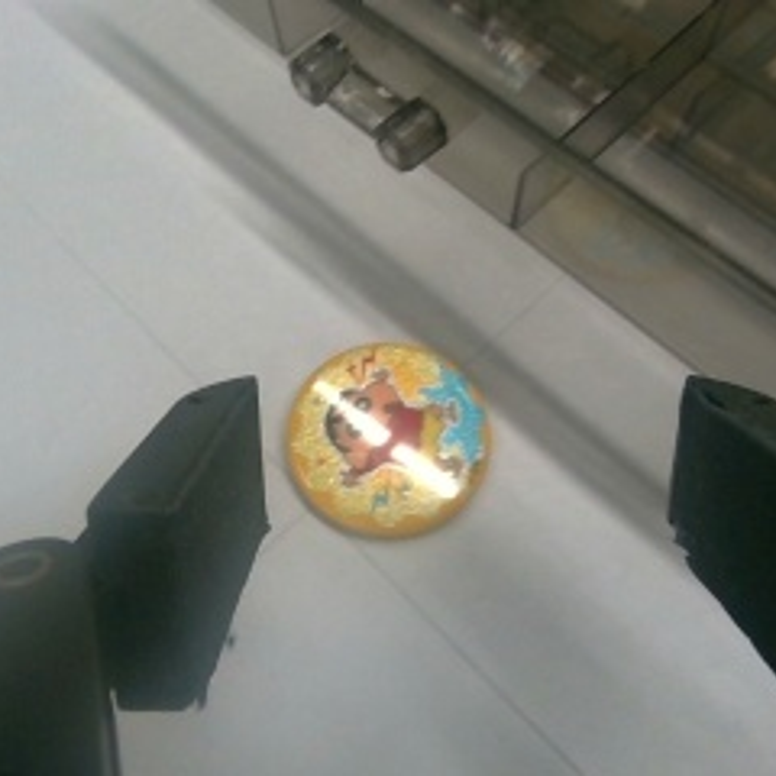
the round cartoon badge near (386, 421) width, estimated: 4.3 cm
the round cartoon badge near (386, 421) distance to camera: 15.2 cm
